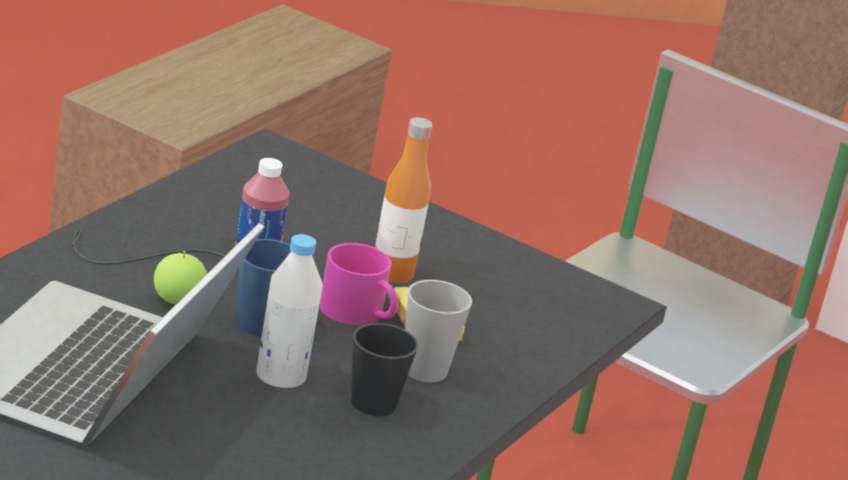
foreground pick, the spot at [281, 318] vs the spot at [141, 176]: the spot at [281, 318]
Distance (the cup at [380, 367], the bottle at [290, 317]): 0.13 m
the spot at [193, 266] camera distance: 2.85 m
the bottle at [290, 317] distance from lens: 2.70 m
